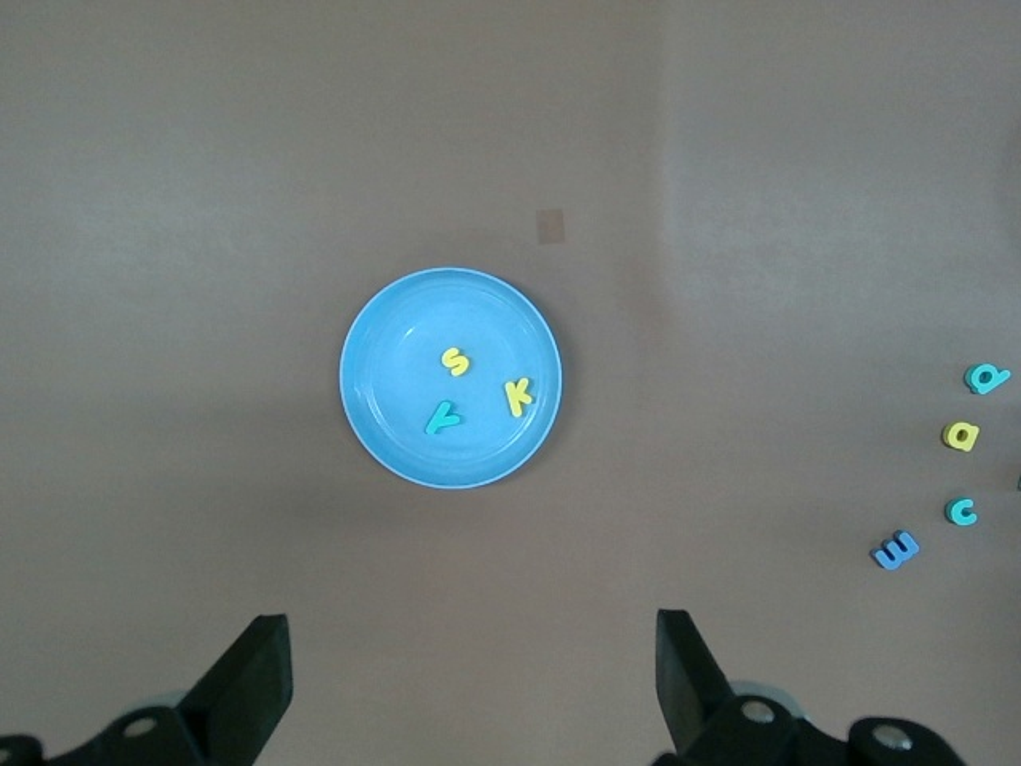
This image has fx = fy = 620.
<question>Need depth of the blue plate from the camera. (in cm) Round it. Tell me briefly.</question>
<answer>57 centimeters or so.</answer>
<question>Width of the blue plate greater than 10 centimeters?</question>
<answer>yes</answer>
